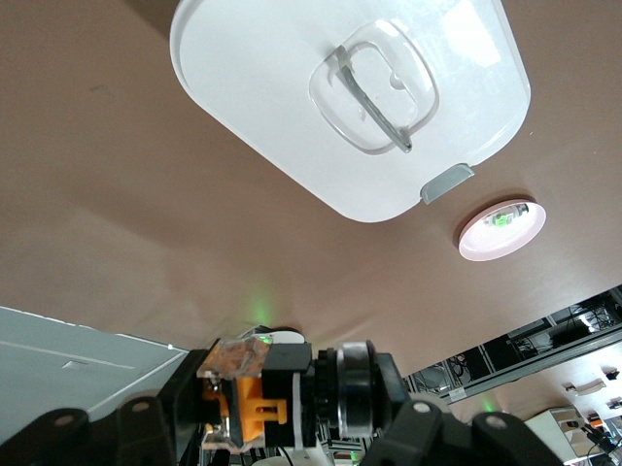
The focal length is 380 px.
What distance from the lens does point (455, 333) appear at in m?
1.21

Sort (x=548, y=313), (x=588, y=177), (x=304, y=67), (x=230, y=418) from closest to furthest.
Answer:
(x=230, y=418) → (x=304, y=67) → (x=588, y=177) → (x=548, y=313)

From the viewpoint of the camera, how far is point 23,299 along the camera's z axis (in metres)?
0.70

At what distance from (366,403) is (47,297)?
2.580ft

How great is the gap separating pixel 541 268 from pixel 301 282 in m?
0.65

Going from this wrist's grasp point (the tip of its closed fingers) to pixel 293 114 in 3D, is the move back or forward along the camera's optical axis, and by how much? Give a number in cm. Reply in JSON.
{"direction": "forward", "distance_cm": 17.6}

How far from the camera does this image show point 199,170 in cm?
55.4

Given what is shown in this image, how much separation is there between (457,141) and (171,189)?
0.41 metres

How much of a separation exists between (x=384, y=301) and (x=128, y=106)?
72.1 centimetres

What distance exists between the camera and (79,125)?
47.0cm

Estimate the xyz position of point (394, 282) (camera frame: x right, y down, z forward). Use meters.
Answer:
(0.190, 0.107, 0.896)

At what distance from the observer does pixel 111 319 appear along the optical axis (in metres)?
0.80

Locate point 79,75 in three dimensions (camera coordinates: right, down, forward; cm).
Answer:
(-26.8, -18.5, 42.6)

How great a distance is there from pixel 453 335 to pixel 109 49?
1182 millimetres

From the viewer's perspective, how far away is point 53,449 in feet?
0.30

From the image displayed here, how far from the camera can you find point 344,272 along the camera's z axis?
828 millimetres

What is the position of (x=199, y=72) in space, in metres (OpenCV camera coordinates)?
(-0.091, -0.131, 0.298)

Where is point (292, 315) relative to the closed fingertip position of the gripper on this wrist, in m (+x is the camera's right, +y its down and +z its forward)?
(-0.044, 0.129, 0.761)

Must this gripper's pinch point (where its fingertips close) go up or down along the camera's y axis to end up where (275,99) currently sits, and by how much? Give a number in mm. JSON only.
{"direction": "up", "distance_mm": 182}

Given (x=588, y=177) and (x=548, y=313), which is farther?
(x=548, y=313)

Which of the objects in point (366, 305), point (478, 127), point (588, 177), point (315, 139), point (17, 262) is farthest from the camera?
point (366, 305)

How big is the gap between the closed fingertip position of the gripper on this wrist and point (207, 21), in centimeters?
25.1

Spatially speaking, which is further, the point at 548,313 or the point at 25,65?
the point at 548,313

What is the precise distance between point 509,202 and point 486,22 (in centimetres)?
49.6

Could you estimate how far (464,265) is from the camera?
2.954 ft

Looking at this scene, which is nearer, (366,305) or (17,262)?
(17,262)

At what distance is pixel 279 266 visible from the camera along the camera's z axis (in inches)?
30.16
